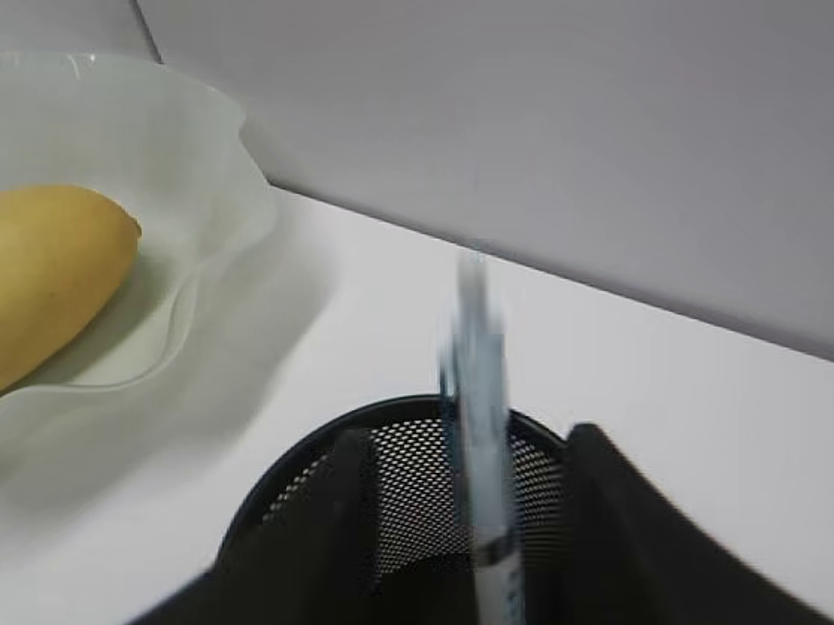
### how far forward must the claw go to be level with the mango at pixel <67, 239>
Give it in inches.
It's 6.7 in.

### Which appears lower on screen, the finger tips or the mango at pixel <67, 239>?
The finger tips are lower in the 2D image.

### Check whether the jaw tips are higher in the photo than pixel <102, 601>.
Yes.

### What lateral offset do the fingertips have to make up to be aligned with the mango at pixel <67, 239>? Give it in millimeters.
149 mm left.

